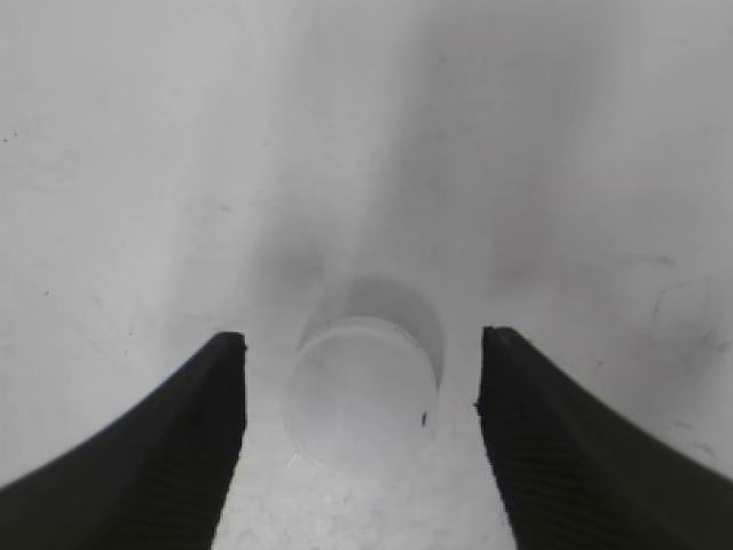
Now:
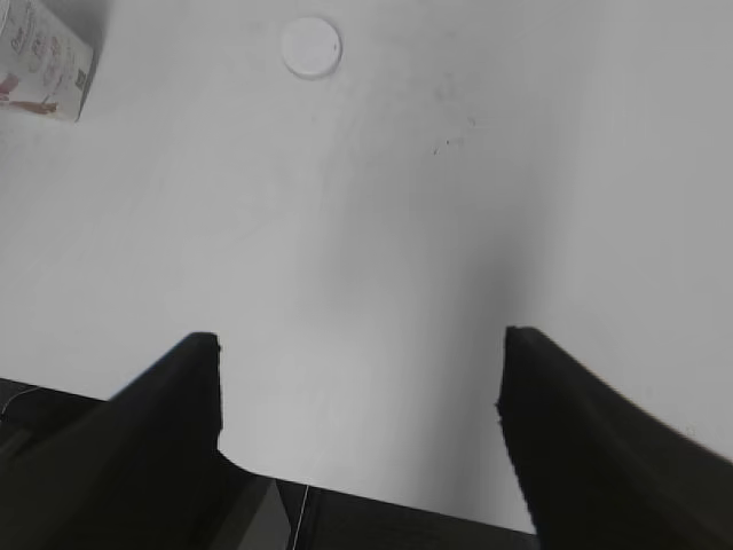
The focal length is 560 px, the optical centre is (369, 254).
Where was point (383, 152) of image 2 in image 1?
out of view
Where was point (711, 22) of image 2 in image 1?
out of view
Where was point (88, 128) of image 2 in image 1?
out of view
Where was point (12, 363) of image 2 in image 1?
out of view
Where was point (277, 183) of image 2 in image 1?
out of view
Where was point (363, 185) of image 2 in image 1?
out of view
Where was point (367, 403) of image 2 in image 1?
out of view
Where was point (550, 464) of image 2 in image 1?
on the gripper
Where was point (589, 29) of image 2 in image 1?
out of view
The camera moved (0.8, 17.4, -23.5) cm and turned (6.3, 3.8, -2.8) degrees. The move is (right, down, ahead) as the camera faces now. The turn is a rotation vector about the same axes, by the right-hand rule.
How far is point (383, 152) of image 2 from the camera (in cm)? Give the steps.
Match in image 1: out of view, so can't triangulate
Depth ~ 36.5 cm
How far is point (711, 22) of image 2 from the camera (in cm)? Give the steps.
Match in image 1: out of view, so can't triangulate
Depth ~ 36.6 cm
